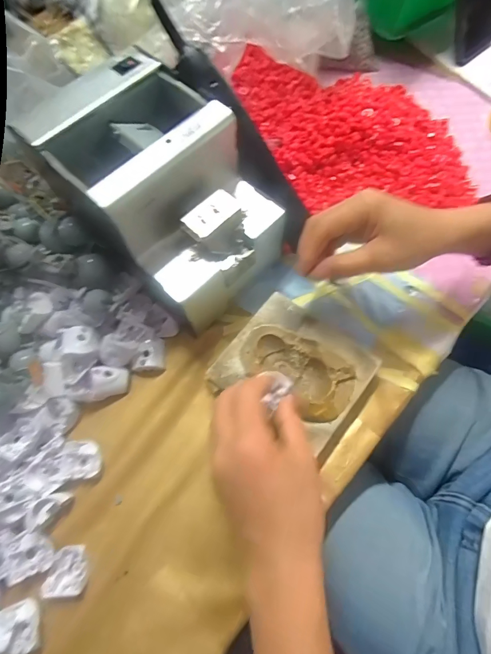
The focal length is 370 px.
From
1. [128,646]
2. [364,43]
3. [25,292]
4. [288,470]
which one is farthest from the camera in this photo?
[364,43]

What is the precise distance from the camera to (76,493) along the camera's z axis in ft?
1.033

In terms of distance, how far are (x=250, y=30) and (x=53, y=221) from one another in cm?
30.7

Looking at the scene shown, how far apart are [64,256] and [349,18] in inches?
16.13

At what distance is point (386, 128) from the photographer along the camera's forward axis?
41.3 centimetres

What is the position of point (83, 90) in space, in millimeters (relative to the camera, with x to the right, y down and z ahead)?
(-137, -199, 315)

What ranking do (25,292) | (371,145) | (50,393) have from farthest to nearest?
(371,145) → (25,292) → (50,393)

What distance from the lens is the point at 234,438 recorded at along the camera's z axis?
8.81 inches

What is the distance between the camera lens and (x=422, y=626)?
294 millimetres

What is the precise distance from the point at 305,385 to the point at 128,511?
18.2 centimetres

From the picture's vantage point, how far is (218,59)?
1.340ft

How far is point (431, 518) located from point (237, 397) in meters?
0.273

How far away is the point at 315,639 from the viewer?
0.186 meters

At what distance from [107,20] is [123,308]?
0.371 m

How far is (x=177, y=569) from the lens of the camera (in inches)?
11.33

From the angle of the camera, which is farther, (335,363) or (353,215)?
(335,363)

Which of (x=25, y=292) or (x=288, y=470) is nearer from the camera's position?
(x=288, y=470)

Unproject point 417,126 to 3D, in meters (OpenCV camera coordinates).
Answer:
(0.200, -0.233, 0.431)

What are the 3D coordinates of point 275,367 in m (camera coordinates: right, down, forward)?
(0.027, 0.036, 0.330)

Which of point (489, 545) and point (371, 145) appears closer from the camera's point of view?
point (489, 545)

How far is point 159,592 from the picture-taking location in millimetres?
281

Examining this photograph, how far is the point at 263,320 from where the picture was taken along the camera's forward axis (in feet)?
1.127

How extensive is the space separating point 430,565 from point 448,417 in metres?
0.134
